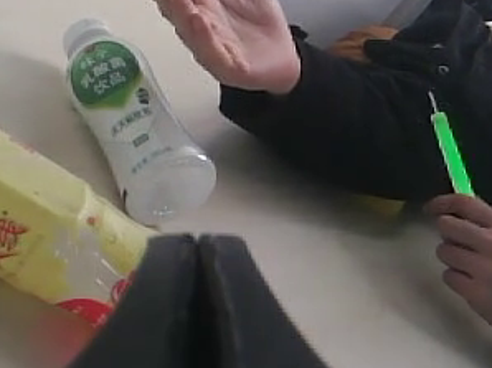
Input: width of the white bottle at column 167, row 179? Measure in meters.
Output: 0.054 meters.
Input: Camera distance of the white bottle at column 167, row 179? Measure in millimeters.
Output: 527 millimeters.
